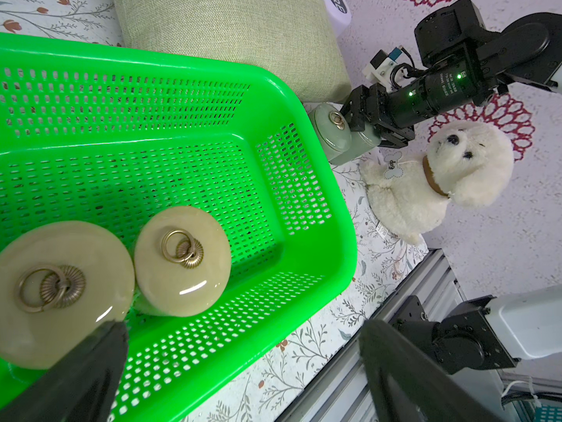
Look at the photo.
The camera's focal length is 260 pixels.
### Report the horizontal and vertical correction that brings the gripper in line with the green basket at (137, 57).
The move is 102 mm to the left and 78 mm up.

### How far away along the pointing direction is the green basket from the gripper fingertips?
Approximately 197 mm.

